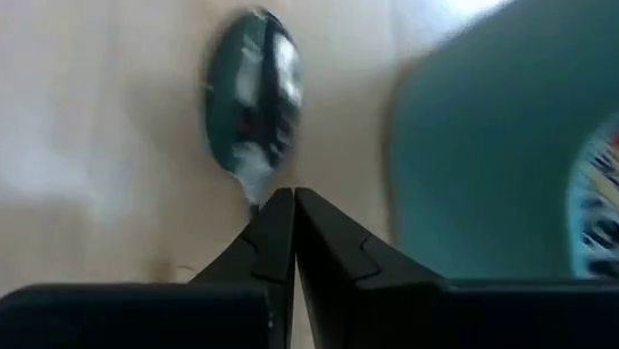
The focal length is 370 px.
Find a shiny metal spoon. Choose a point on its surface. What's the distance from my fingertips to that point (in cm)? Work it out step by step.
Where the fingertips would meet: at (302, 208), depth ≈ 10.9 cm
Shiny metal spoon: at (253, 97), depth ≈ 10.8 cm
Ahead = object depth − fingertip depth = 10.8 − 10.9 = -0.1 cm
Right of the fingertips ≈ -1.4 cm
Down from the fingertips ≈ -3.3 cm
Distance = √(ahead² + right² + down²) = √((-0.1)² + (-1.4)² + (-3.3)²) = 3.6 cm
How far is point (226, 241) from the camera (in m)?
0.125
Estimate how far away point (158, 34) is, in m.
0.123
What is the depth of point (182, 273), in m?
0.120
